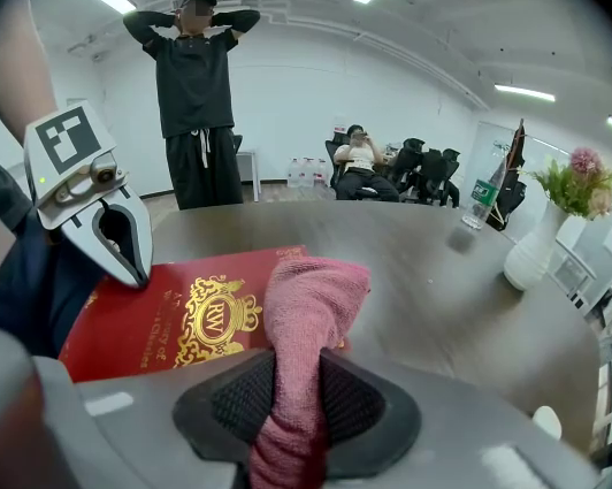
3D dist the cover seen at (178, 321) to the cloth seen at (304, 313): 11.0 cm
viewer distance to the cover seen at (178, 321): 11.6 cm
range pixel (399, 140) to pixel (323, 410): 427.8 cm
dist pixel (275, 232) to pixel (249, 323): 22.7 cm
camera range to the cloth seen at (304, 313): 9.8 cm
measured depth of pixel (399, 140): 315.3 cm
